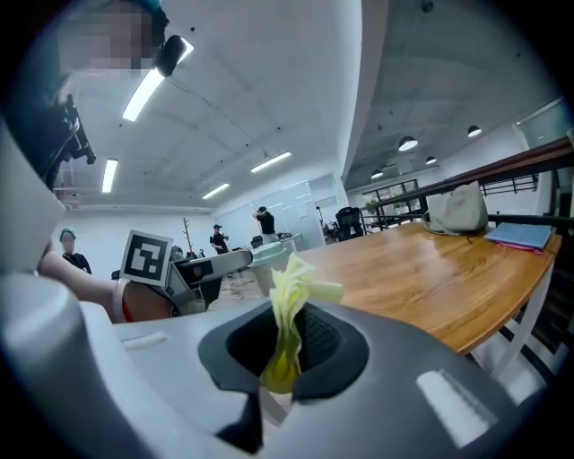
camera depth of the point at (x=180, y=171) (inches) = 141
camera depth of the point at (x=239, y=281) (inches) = 132
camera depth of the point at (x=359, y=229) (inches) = 105
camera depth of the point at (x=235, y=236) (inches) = 212
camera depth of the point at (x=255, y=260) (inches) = 9
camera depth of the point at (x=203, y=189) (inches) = 197
